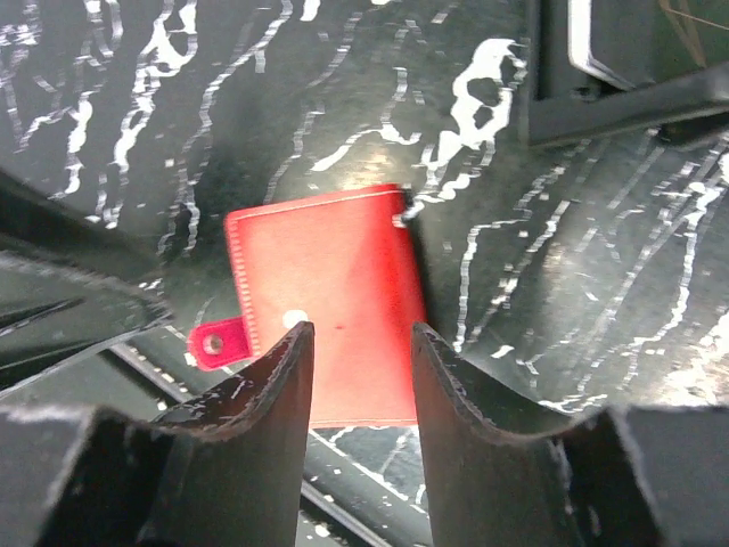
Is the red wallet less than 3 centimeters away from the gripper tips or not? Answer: No.
